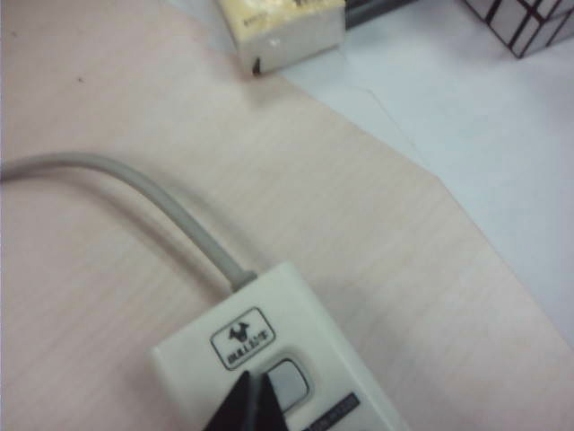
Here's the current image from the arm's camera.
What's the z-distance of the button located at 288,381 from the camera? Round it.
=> 12 centimetres
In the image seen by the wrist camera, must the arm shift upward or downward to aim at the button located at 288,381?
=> down
